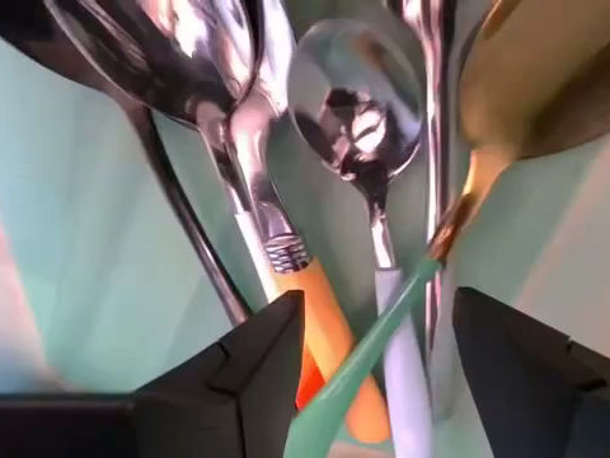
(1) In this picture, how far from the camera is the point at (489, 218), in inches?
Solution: 4
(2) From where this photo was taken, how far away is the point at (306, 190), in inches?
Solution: 4
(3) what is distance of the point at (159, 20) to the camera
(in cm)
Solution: 8
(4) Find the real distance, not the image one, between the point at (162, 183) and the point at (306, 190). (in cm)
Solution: 4
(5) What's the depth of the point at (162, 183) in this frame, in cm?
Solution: 11
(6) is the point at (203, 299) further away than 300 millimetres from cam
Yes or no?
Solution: no
